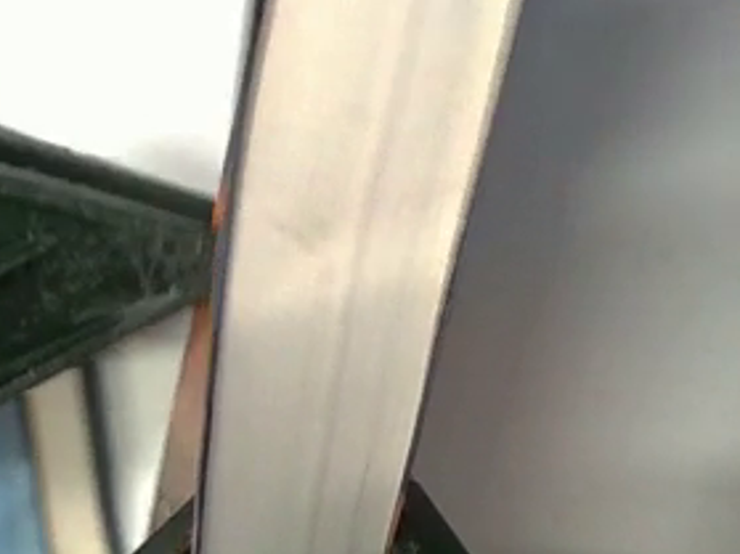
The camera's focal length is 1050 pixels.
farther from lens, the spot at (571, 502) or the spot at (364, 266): The spot at (571, 502)
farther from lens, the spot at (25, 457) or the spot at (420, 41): The spot at (25, 457)
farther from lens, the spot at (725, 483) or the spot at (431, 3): The spot at (725, 483)
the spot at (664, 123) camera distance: 19.4 cm
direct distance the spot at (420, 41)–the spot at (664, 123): 10.4 cm
